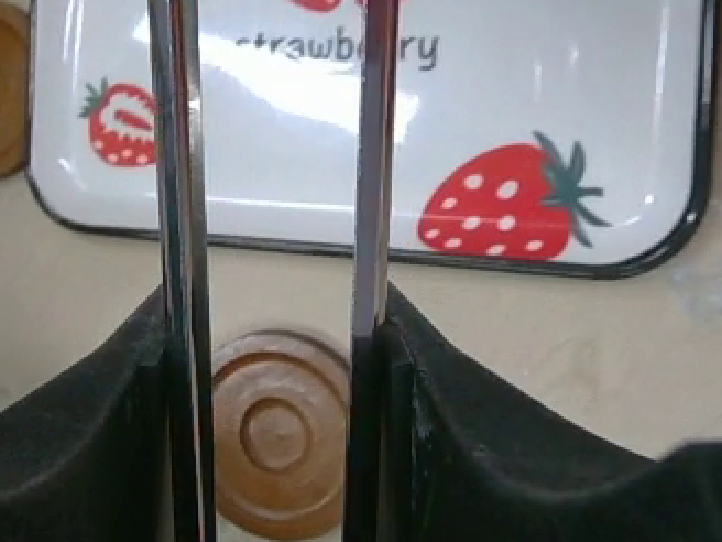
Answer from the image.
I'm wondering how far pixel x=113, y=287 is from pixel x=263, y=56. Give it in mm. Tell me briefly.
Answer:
The 3D distance between pixel x=263, y=56 and pixel x=113, y=287 comes to 158 millimetres.
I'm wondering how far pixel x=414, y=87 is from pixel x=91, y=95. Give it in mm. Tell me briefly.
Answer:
The 3D distance between pixel x=91, y=95 and pixel x=414, y=87 comes to 186 millimetres.
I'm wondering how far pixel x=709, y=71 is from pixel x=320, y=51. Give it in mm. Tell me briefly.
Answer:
The 3D distance between pixel x=320, y=51 and pixel x=709, y=71 comes to 182 millimetres.
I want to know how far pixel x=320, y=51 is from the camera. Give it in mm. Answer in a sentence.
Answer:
From where the picture was taken, pixel x=320, y=51 is about 438 millimetres away.
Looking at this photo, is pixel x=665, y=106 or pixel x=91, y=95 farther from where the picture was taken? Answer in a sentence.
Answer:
Of pixel x=665, y=106 and pixel x=91, y=95, the one farther from the camera is pixel x=91, y=95.
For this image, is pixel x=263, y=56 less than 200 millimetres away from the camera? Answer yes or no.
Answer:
no
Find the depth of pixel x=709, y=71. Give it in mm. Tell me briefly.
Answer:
The camera depth at pixel x=709, y=71 is 381 millimetres.
